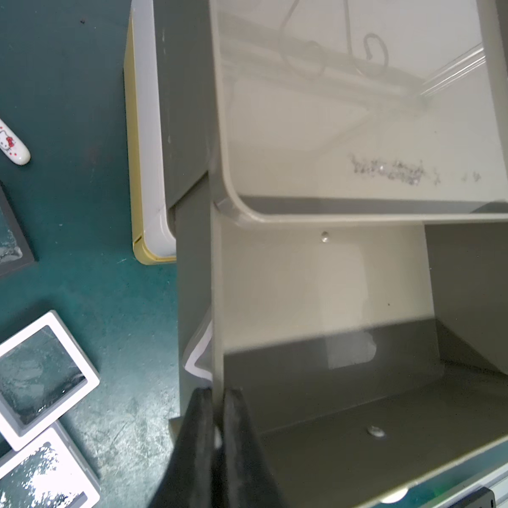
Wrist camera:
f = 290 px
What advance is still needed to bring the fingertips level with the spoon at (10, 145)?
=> 18.0 centimeters
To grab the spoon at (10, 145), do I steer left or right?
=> left
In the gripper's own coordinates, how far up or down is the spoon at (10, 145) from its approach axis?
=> up 5.2 centimeters
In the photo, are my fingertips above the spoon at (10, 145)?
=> no
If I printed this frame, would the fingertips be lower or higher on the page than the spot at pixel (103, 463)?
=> higher
